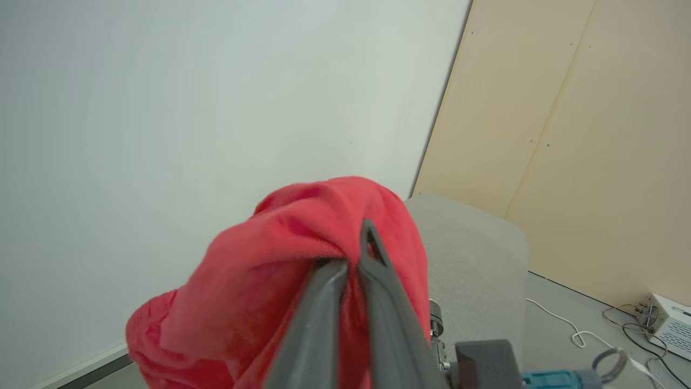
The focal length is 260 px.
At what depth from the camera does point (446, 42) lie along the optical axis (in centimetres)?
147.5

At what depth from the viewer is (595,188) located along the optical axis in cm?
134.3

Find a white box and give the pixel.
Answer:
(669, 324)

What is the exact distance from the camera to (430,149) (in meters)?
1.698

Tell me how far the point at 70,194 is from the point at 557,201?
194.6 cm

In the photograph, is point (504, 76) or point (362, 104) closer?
point (362, 104)

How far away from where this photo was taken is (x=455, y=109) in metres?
1.588

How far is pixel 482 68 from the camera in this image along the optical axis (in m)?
1.474

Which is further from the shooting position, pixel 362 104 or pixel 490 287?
pixel 362 104

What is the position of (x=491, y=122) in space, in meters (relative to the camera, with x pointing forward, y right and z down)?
(1.519, 0.845, -0.482)

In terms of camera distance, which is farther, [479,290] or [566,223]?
[566,223]

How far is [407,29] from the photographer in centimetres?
110.2

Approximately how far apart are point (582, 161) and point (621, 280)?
2.241 feet

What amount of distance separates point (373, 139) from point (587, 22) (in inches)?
47.31

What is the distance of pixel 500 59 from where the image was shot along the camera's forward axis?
4.675 feet

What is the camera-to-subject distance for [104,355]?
568 mm

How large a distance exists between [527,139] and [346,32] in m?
1.208

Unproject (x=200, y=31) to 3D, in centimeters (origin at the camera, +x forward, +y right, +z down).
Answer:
(50.8, -29.0, -34.6)
